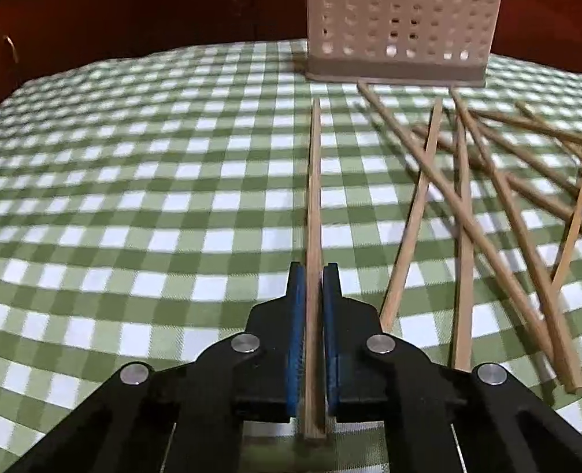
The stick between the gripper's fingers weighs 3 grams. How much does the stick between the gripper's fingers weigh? 3 grams
Checking: how far is the point at 125,92 from my camera right now (centimetres)? around 31 cm
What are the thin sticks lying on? A green and white checkered cloth
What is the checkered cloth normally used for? Covering a table
How far back from the lens is the chopstick near 312,218 (centimetres)? around 17 cm
Now find how far the point at 125,92 is from the chopstick near 312,218. Answer in centimetres. around 26 cm
what depth is the point at 550,351 at
Answer in centimetres. around 11 cm
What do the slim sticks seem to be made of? They seem to be made of wood or bamboo.
